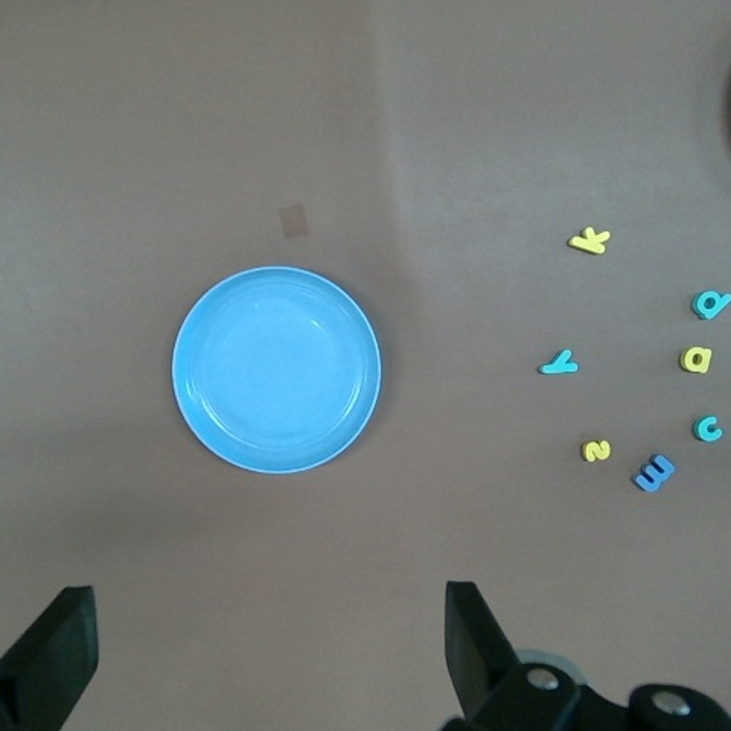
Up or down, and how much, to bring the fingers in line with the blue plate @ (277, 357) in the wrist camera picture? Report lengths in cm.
4.0 up
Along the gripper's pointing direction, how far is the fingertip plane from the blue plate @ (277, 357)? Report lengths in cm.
41.7
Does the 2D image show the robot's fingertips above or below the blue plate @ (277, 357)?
below
